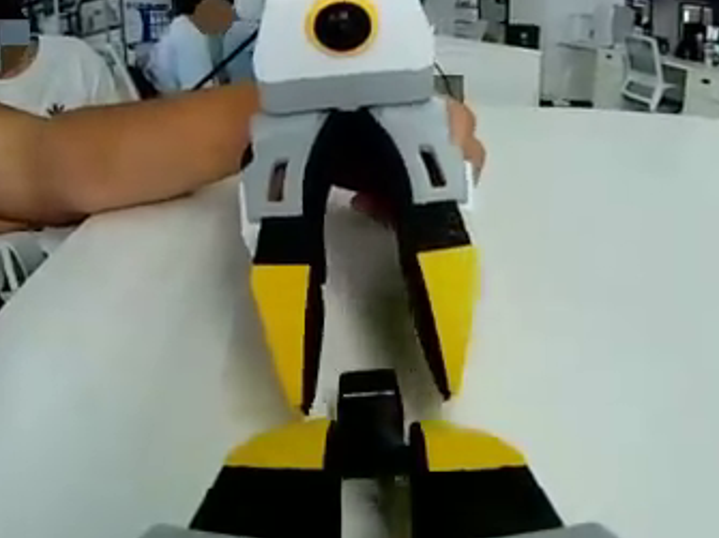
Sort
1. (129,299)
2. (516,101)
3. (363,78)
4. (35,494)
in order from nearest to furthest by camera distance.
1. (35,494)
2. (363,78)
3. (129,299)
4. (516,101)

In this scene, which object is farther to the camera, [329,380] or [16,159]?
[16,159]

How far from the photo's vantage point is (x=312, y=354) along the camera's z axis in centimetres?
15.8

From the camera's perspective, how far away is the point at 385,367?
0.189 m

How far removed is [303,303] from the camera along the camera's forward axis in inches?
6.21

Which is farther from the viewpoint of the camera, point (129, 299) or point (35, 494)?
point (129, 299)

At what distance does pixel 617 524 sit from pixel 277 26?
0.222 meters

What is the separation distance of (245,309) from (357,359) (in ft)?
0.233

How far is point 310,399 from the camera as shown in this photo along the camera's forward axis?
0.519 feet

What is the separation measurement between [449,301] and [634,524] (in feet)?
0.347

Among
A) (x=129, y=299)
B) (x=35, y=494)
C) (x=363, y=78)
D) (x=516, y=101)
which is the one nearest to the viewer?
(x=35, y=494)

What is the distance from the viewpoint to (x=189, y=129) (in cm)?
31.3

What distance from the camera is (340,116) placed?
198 millimetres

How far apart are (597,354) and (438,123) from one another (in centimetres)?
12.7

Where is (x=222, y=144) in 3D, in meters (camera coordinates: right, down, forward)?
(-0.104, -0.092, 0.320)

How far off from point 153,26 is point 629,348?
662.6cm

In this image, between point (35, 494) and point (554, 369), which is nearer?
point (35, 494)

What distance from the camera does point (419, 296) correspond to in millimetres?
163

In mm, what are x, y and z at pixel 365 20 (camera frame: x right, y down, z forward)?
(2, -97, 159)

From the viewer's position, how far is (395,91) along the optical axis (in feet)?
0.595

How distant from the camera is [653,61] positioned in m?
2.447

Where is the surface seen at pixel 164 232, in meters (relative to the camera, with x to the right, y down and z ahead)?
(-0.142, -0.025, 0.309)

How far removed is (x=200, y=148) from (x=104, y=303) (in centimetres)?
14.3
